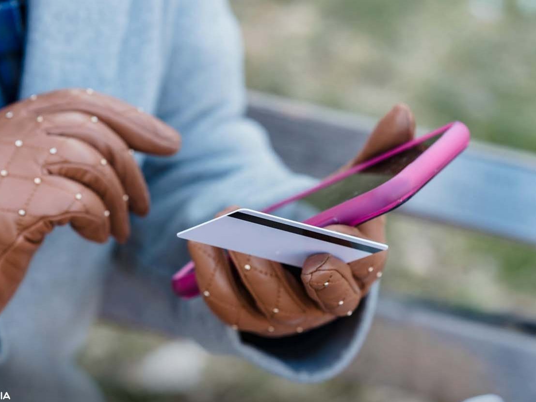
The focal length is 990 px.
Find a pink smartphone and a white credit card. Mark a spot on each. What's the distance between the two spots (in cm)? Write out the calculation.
Pink smartphone: at (362, 189), depth: about 46.6 cm
White credit card: at (279, 238), depth: about 43.4 cm
Gap in the image plane: about 4.6 cm
Depth gap = 46.6 - 43.4 = 3.2 cm
Total distance = sqrt(gap in the image plane^2 + depth gap^2) = sqrt(4.6^2 + 3.2^2) = 5.6 cm
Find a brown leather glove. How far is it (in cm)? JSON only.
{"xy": [32, 194], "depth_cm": 47.5}
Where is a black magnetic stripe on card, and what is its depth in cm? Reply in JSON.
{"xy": [302, 232], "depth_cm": 42.7}
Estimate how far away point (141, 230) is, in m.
0.635
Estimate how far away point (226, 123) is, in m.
0.628
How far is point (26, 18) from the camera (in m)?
0.547
